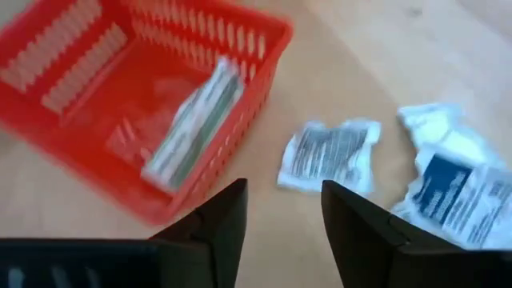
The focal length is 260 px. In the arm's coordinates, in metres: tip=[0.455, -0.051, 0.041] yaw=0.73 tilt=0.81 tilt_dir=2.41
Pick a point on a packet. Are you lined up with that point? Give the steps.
Packet: pixel (192, 124)
Where the gripper would land if lowered straight down: (284, 214)
Error right in the picture ≈ -0.051 m
Error up in the picture ≈ 0.048 m
Picture right, in the arm's axes = (cos(yaw), sin(yaw)) = (cos(0.73), sin(0.73)) = (0.745, 0.667)
Picture up, in the arm's axes = (-sin(yaw), cos(yaw)) = (-0.667, 0.745)
Move = error right × picture right + error up × picture up = -0.051 × (0.745, 0.667) + 0.048 × (-0.667, 0.745) = (-0.070, 0.002) m
New position = tip + move = (0.455, -0.051) + (-0.070, 0.002) = (0.385, -0.049) m
Distance to move = √((-0.070)² + 0.002²) = 0.070 m
Lined up (within 0.02 m)? 0.070 ≥ 0.02, so no
